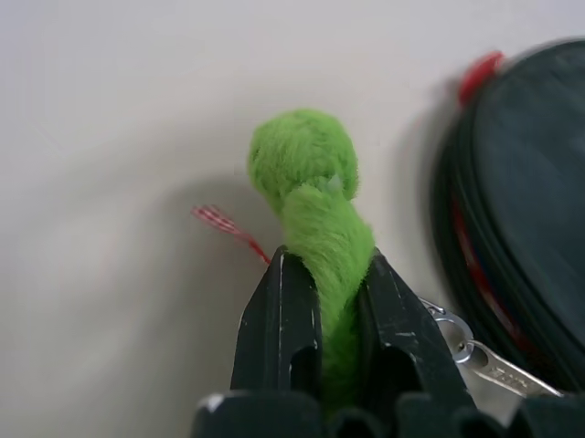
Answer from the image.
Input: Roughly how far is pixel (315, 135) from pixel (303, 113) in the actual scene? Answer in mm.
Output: Somewhere around 10 mm.
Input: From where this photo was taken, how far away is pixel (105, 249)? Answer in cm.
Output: Around 12.2 cm.
